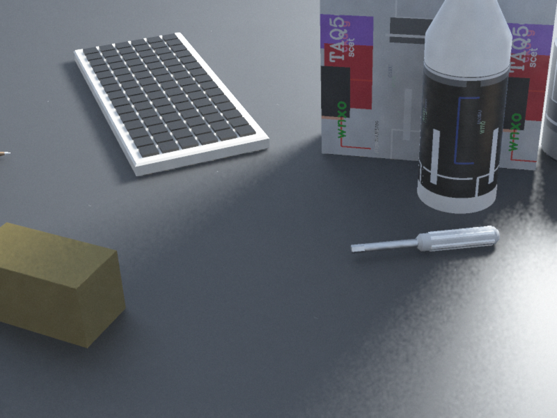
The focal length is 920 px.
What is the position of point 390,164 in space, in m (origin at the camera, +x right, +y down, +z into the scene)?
(0.103, -0.041, 0.849)

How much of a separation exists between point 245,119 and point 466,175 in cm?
24.4

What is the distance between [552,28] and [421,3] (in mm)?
109

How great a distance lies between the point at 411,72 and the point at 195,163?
214mm

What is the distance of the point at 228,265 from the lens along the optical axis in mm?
722

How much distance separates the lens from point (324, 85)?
83.2cm

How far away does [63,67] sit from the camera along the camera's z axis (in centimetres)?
107.0

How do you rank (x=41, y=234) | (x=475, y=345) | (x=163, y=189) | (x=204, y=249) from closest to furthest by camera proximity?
(x=475, y=345), (x=41, y=234), (x=204, y=249), (x=163, y=189)

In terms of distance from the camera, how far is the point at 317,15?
3.883 ft

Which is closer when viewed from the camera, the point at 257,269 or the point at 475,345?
the point at 475,345

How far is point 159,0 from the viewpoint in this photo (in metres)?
1.255

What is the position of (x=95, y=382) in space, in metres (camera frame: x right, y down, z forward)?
(-0.122, 0.115, 0.613)

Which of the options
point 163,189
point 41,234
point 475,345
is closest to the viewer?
point 475,345

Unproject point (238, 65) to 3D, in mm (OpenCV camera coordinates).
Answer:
(-46, -163, 1055)

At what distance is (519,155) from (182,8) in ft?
1.875

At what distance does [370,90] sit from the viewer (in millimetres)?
825

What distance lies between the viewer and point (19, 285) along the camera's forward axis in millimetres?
641

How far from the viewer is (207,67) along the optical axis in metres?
1.018

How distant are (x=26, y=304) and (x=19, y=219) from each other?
160mm

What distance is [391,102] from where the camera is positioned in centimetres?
82.6

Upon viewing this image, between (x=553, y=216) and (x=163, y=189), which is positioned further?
(x=163, y=189)

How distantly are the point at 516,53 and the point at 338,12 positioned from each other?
6.08 inches

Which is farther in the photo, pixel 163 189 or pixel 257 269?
pixel 163 189
